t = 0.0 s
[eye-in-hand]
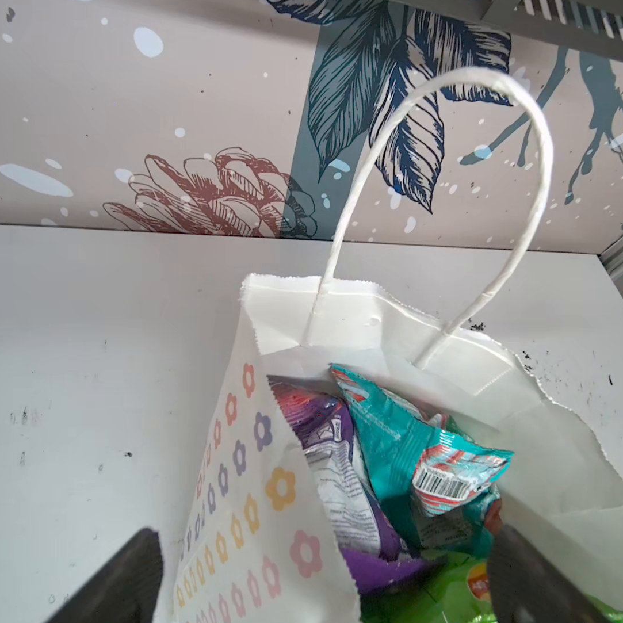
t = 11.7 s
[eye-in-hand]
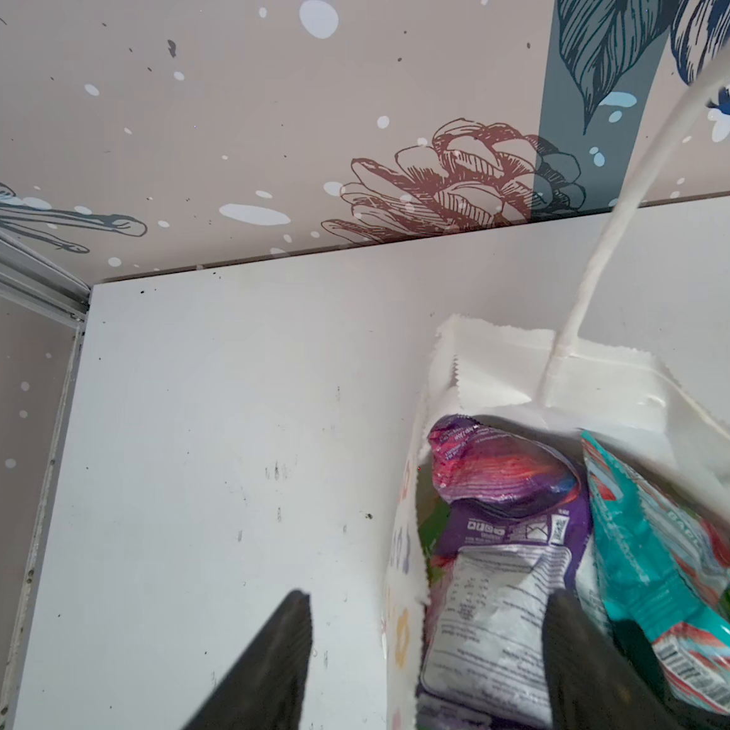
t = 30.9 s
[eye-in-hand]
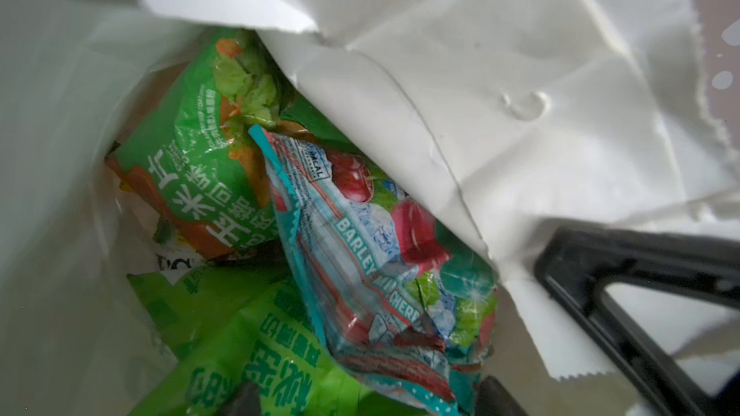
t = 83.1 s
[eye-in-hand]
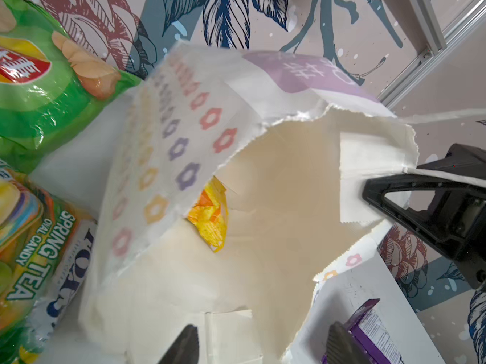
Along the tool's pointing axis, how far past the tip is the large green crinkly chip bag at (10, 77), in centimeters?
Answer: 15.9 centimetres
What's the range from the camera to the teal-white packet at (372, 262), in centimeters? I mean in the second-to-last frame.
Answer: 11.5 centimetres
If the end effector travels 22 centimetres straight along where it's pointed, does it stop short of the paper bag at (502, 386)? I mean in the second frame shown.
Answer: No
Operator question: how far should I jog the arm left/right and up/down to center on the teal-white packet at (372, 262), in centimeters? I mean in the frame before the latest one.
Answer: Right 0.3 centimetres and up 1.9 centimetres
